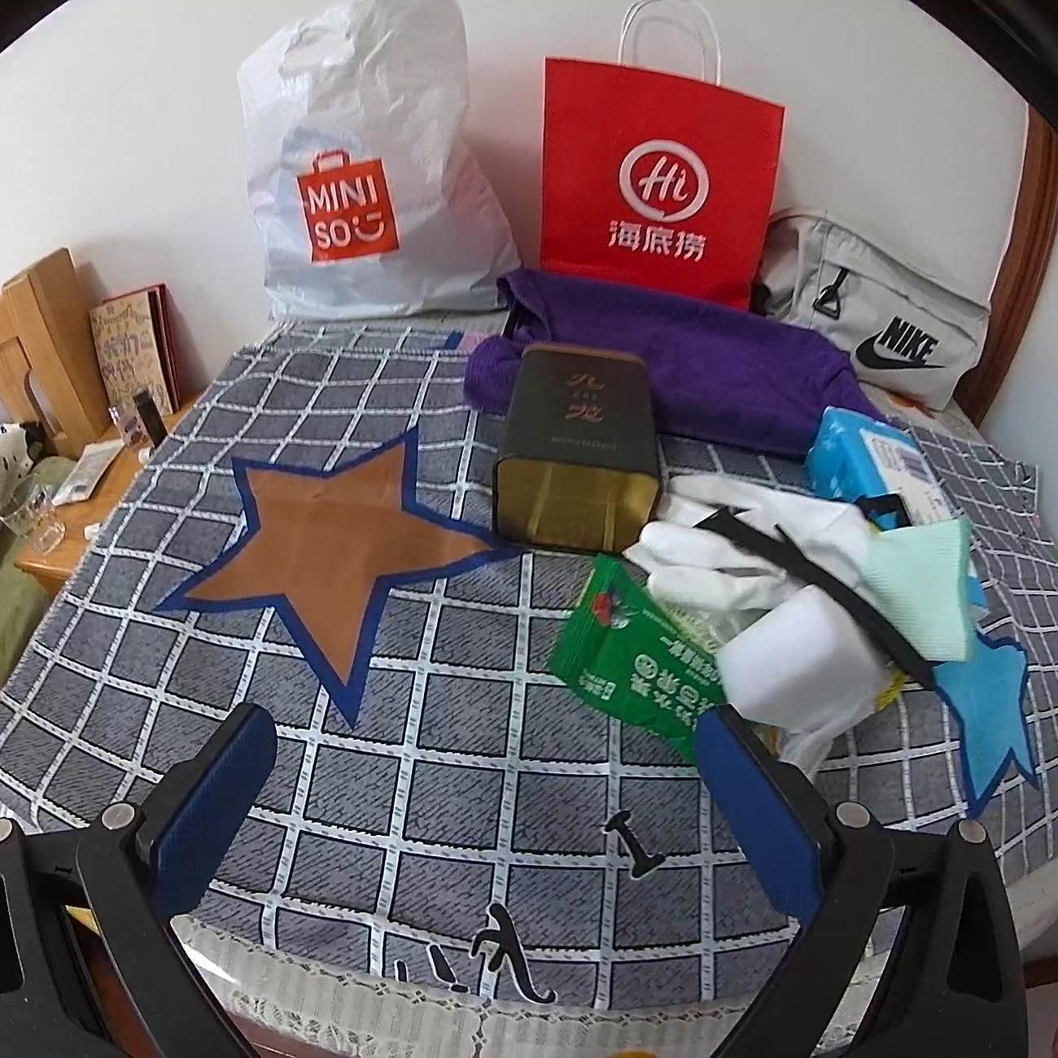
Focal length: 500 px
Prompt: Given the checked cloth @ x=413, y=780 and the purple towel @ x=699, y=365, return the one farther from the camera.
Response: the purple towel

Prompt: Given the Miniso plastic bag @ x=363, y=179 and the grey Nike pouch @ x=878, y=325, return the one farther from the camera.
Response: the grey Nike pouch

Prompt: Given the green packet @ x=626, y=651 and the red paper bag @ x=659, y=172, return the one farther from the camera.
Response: the red paper bag

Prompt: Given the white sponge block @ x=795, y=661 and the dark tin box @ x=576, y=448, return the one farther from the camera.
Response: the dark tin box

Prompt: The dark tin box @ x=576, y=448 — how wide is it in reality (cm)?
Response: 7.6 centimetres

